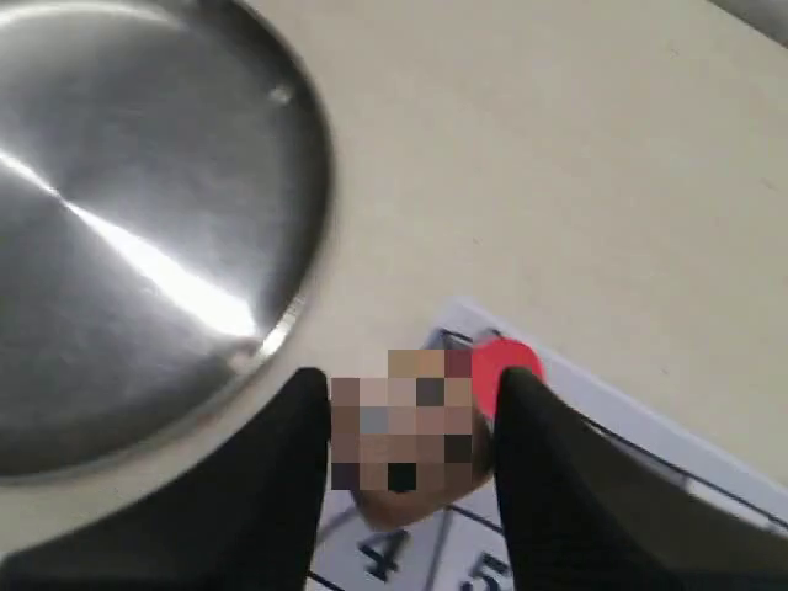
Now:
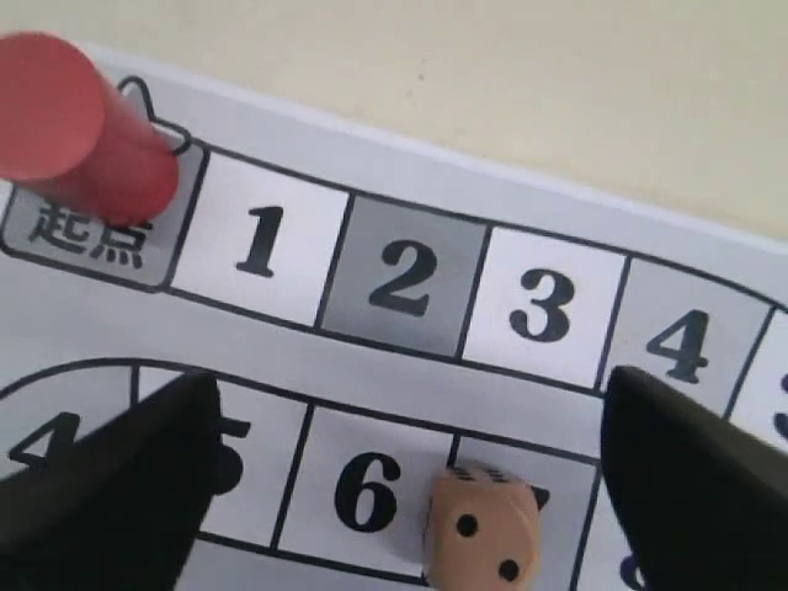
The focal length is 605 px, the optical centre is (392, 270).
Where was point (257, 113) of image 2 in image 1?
[568, 373]
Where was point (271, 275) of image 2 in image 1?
hidden
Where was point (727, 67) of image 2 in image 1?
out of view
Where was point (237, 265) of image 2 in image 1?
hidden
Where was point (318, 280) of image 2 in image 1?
hidden
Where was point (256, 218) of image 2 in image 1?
hidden
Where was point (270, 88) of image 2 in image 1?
[579, 358]
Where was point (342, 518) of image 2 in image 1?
out of view
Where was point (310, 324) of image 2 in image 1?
hidden
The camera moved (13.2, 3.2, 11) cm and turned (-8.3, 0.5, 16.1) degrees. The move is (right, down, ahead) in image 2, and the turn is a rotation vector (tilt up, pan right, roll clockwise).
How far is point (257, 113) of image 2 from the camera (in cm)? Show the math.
Match in image 1: (568, 373)
Lens distortion: small
Corrected for the turn = (568, 373) rotated by (8.3, -0.5, -16.1) degrees = (570, 234)
Shift in x = 570 - 257 = 313 px
Pixels from centre = 570 - 392 = 178 px
Depth = (focal length * move right - pixels from centre * move ahead) / shift = (605 * 13.2 - 178 * 11) / 313 = (7986 - 1958) / 313 = 6028 / 313 = 19.3 cm
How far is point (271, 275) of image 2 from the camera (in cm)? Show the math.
Match in image 1: hidden, so can't triangulate
Depth ≈ 19.1 cm
